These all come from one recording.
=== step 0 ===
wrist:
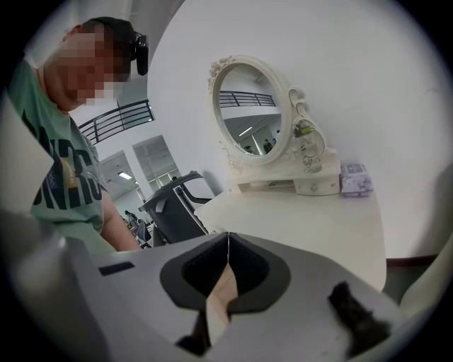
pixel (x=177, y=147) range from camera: 1.8 m.
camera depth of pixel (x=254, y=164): 0.7 m.
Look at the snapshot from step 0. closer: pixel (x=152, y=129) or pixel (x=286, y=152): Pixel (x=286, y=152).
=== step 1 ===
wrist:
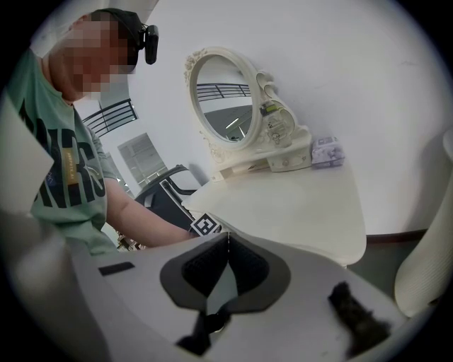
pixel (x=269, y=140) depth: 0.5 m.
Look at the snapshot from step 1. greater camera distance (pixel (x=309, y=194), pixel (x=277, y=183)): Pixel (x=277, y=183).
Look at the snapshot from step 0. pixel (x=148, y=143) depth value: 2.4 m.
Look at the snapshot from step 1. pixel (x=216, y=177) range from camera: 0.8 m.
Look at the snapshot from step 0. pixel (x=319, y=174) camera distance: 0.3 m.
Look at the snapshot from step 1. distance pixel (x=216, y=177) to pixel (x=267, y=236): 0.6 m.
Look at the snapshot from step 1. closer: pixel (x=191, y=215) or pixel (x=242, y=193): Pixel (x=242, y=193).
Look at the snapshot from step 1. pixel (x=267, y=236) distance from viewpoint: 0.2 m.
